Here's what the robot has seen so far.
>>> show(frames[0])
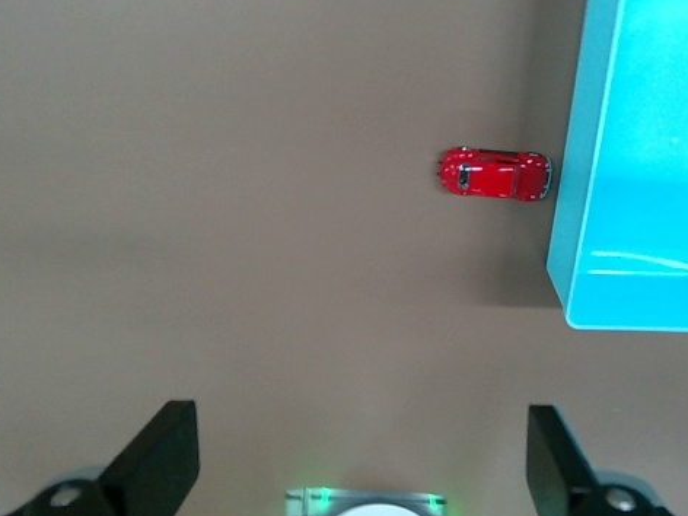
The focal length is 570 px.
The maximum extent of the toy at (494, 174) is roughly 0.11 m.
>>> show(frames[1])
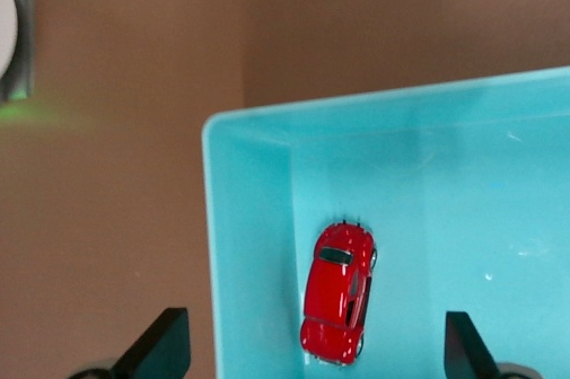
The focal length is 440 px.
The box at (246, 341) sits 0.28 m from the camera.
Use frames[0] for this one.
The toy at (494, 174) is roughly 0.04 m across.
